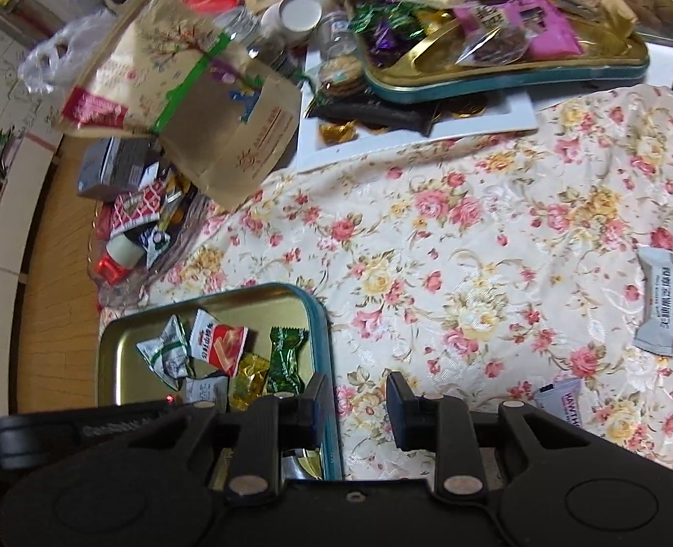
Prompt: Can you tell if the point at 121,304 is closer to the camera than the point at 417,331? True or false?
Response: false

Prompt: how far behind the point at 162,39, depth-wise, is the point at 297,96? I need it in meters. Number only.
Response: 0.092

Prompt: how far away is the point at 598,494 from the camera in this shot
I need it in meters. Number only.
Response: 0.042

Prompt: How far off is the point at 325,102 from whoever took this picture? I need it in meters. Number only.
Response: 0.337

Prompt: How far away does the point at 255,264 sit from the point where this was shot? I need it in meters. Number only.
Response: 0.352

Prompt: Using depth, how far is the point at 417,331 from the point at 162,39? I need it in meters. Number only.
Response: 0.364

